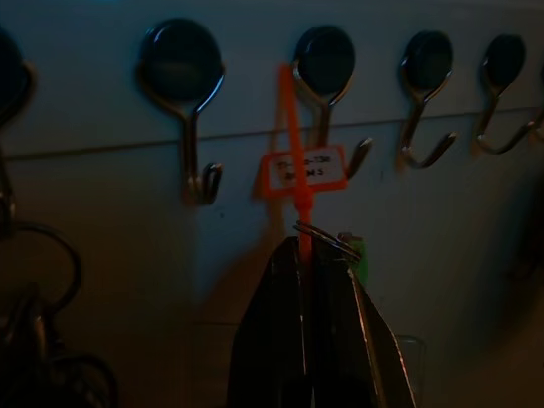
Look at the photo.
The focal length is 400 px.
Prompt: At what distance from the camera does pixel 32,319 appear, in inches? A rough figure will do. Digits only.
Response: 3

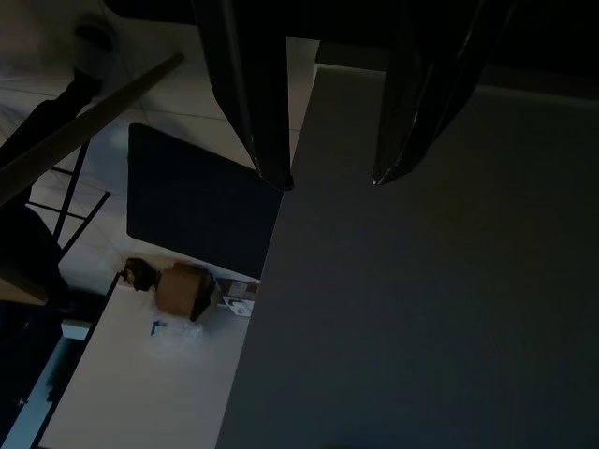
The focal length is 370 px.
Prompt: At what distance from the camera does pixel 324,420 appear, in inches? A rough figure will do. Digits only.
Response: 17

